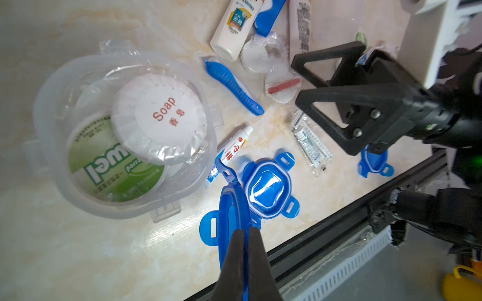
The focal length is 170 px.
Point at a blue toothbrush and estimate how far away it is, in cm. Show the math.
Pixel: (218, 70)
Opposite edges: (205, 59), (264, 112)
Apparent size = sqrt((264 - 205)^2 + (112 - 59)^2) = 79 px
Real size: about 10.8 cm
Depth = focal length * real size / apparent size = 170 * 10.8 / 79 = 23.2 cm
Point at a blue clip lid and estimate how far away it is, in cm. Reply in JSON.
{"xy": [374, 163], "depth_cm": 38.8}
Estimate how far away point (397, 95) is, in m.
0.13
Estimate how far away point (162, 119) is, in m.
0.08
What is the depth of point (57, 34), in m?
0.17
